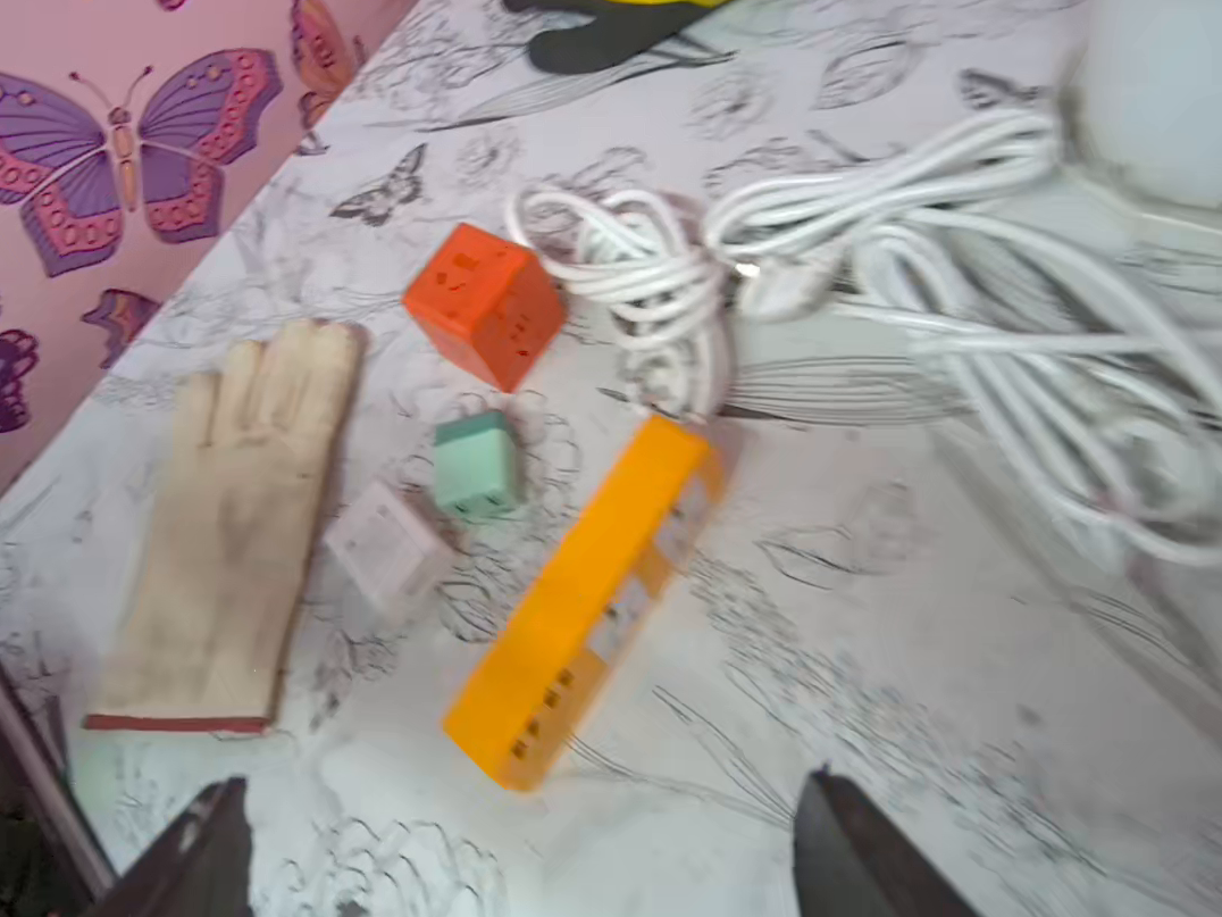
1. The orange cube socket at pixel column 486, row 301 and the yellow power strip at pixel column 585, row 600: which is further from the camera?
Looking at the orange cube socket at pixel column 486, row 301 and the yellow power strip at pixel column 585, row 600, the one further back is the orange cube socket.
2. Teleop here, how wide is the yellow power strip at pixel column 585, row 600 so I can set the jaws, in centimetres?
The yellow power strip at pixel column 585, row 600 measures 5.1 cm across.
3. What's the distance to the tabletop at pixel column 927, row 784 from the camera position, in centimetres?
The depth of the tabletop at pixel column 927, row 784 is 28.3 cm.
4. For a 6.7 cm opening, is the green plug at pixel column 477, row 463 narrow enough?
yes
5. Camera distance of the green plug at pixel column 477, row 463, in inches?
The green plug at pixel column 477, row 463 appears at a camera distance of 15.9 in.
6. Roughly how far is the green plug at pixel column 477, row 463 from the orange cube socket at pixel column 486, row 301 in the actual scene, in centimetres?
As the crow flies, the green plug at pixel column 477, row 463 to the orange cube socket at pixel column 486, row 301 is 8.0 cm.
